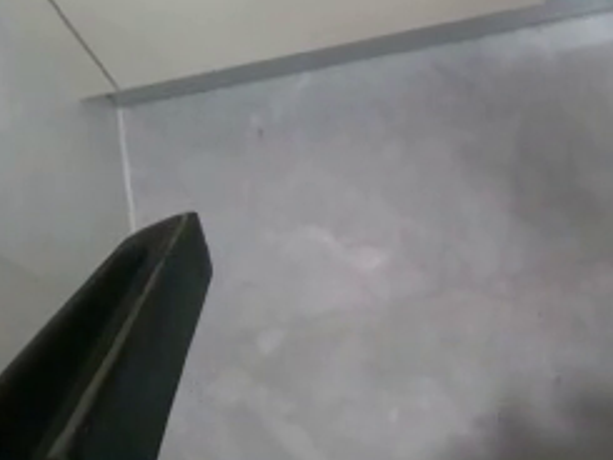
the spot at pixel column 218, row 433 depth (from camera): 29.7 inches
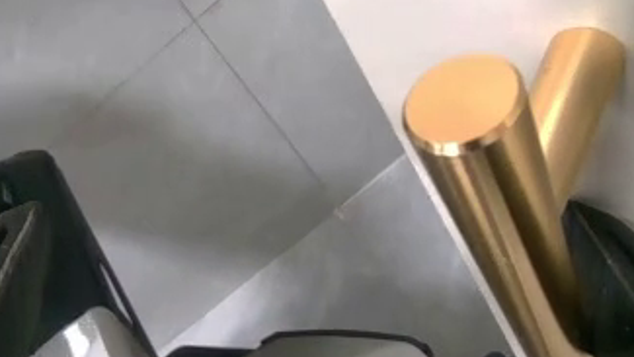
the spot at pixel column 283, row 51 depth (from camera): 27.6 inches
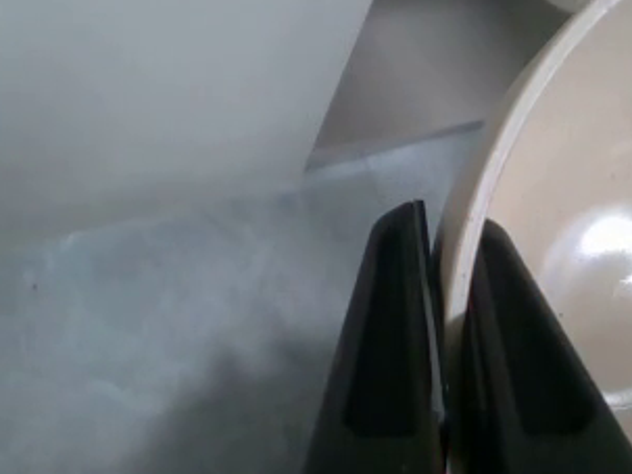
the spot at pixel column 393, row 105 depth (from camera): 29.3 inches
